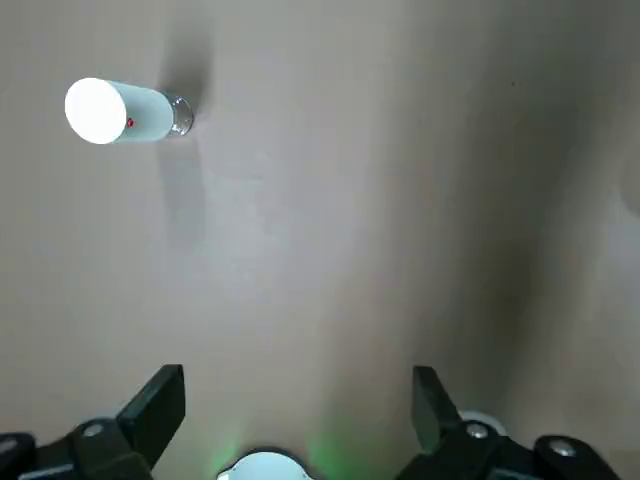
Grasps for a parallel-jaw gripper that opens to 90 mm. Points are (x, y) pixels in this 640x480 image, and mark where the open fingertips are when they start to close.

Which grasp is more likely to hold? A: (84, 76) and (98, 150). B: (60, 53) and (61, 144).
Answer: A

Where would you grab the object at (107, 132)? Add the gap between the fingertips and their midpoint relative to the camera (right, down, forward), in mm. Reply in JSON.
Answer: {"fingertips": [[110, 70], [116, 152]], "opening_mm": 78, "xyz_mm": [-210, -134, 387]}

